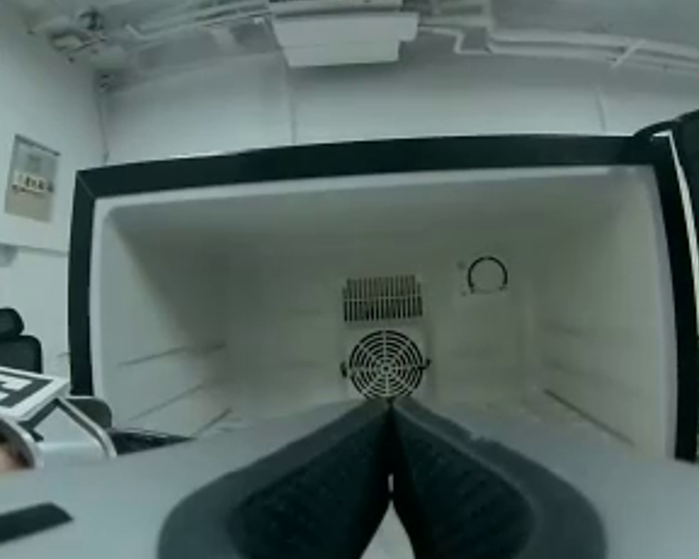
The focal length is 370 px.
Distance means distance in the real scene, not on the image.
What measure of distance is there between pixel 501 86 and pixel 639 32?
1291mm

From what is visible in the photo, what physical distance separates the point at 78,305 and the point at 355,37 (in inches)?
97.83

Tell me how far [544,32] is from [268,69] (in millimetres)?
2087

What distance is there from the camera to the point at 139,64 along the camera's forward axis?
259.2 centimetres

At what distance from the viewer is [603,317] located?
0.237 metres

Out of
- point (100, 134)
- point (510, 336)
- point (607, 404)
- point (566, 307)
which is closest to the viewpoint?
point (607, 404)

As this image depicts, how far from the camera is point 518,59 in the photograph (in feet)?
7.667

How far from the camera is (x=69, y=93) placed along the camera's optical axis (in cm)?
231.2

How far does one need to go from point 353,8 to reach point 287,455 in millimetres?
2461

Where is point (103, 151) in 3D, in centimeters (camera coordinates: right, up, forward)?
(-215.4, 102.1, 277.3)

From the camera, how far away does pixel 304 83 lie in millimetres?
2565

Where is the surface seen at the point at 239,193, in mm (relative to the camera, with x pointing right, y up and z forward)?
(-66, 49, 209)

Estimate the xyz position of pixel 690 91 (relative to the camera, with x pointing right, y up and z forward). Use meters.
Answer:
(2.939, 1.543, 2.094)

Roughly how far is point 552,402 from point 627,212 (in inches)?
8.22

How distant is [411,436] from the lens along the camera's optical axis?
10.0 cm

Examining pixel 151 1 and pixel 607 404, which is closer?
pixel 607 404

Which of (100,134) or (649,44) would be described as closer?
(649,44)

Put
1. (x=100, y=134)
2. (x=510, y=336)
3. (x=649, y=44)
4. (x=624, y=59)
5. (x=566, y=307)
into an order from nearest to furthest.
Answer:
1. (x=566, y=307)
2. (x=510, y=336)
3. (x=649, y=44)
4. (x=624, y=59)
5. (x=100, y=134)

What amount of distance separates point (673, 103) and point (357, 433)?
3680mm

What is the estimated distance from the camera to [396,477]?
0.355ft

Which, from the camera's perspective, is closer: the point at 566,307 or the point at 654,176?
the point at 654,176

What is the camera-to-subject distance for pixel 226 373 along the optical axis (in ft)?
1.285

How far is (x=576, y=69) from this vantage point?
2.265 meters
